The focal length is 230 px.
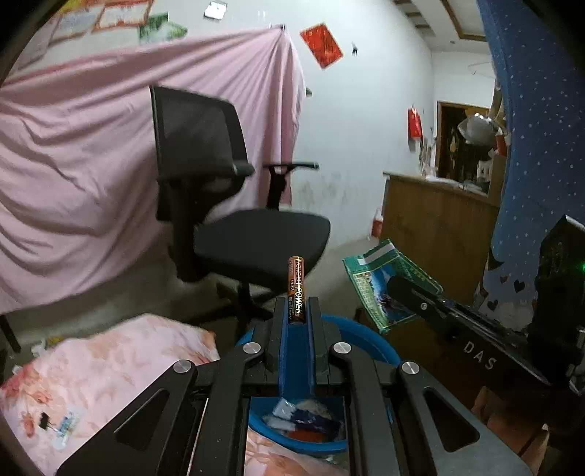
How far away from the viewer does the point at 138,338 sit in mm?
243

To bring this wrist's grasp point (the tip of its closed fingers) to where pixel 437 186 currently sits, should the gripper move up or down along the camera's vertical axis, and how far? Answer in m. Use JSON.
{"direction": "up", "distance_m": 0.212}

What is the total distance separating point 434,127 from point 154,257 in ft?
13.453

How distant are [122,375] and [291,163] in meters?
0.837

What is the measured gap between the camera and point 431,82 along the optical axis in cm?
239.4

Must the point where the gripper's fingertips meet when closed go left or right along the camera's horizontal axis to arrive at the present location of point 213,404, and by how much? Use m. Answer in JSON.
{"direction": "left", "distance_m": 0.022}

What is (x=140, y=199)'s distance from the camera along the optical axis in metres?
0.756

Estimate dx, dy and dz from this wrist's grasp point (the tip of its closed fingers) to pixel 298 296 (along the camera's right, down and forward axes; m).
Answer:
(0.003, -0.007, -0.004)

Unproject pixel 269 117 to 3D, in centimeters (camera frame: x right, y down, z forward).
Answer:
(-12.4, -66.7, 102.0)

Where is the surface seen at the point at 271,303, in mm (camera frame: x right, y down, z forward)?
(-110, 275, 1070)

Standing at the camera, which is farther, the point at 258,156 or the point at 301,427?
the point at 258,156

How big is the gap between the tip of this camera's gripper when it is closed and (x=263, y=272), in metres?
0.340

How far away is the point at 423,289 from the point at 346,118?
170.4cm

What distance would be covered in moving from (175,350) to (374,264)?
0.271 metres

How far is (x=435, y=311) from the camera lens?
106 mm

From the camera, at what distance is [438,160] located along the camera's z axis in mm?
2934

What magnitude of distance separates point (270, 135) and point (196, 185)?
30.81 inches

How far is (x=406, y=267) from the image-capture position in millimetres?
149

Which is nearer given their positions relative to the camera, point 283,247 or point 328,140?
point 283,247

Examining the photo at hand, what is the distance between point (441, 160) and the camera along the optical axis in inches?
115.63

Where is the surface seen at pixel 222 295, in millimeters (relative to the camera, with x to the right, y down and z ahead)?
(-365, 250, 1104)

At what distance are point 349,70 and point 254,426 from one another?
78.43 inches

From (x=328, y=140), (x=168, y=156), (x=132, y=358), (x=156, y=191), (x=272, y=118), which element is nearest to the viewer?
(x=132, y=358)

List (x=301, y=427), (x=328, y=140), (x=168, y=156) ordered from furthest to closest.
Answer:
1. (x=328, y=140)
2. (x=168, y=156)
3. (x=301, y=427)

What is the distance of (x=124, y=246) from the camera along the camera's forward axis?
76.0 centimetres

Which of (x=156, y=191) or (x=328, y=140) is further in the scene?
(x=328, y=140)

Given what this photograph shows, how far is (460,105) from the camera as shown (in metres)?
2.397
